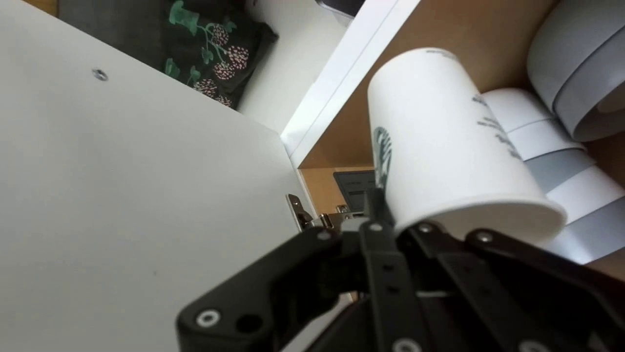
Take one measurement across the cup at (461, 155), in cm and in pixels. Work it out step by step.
Actual size ≈ 6.0 cm
Edge pixels: (388, 207), (502, 127)
Size in the image = sqrt((502 - 388)^2 + (207 - 127)^2) = 139 px
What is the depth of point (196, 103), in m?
0.306
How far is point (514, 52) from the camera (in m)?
0.370
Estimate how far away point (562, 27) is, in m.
0.319
